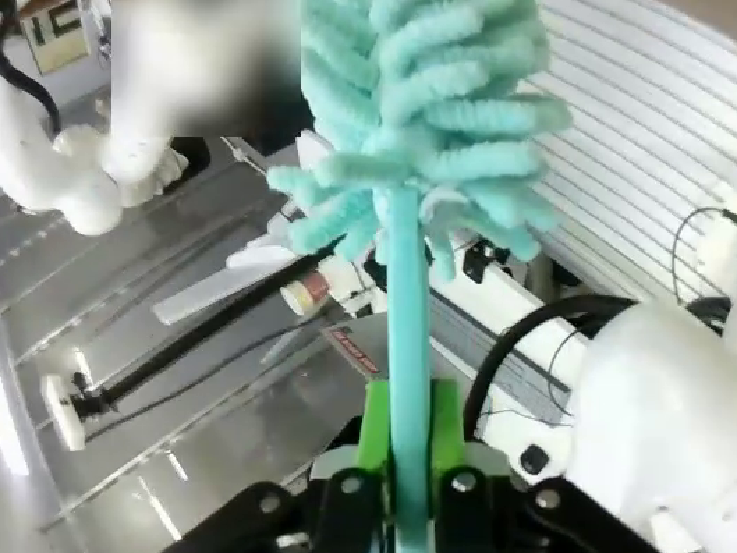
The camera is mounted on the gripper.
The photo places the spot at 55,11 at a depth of 221.8 centimetres.
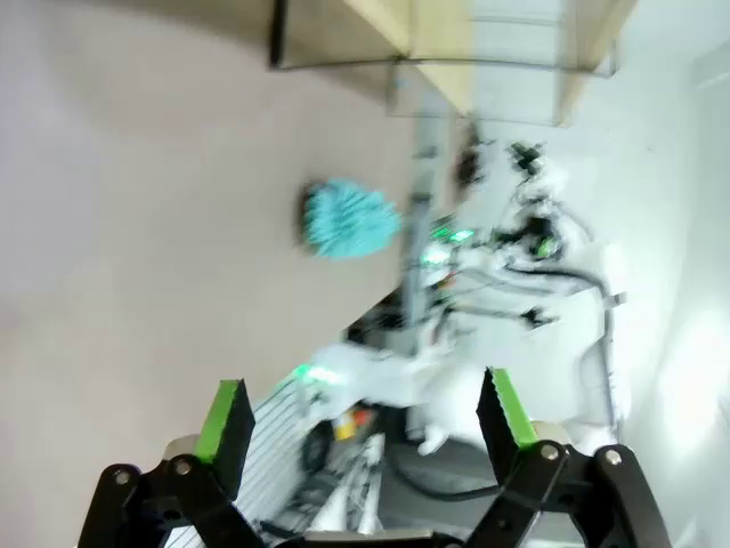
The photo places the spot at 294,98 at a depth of 47.6 centimetres.
